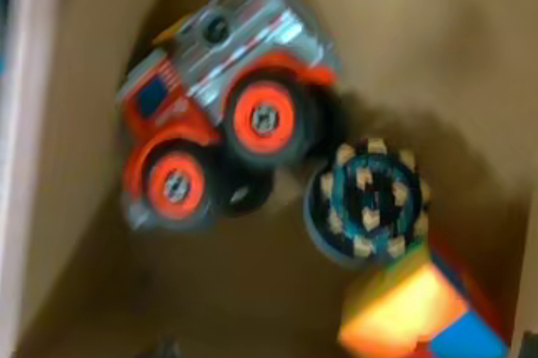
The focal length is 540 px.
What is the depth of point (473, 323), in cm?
21.6
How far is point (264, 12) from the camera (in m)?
0.20
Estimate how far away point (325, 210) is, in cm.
23.1
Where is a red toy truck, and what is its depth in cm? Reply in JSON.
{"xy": [220, 95], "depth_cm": 20.1}
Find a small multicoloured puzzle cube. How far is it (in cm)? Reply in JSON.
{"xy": [420, 335], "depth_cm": 21.8}
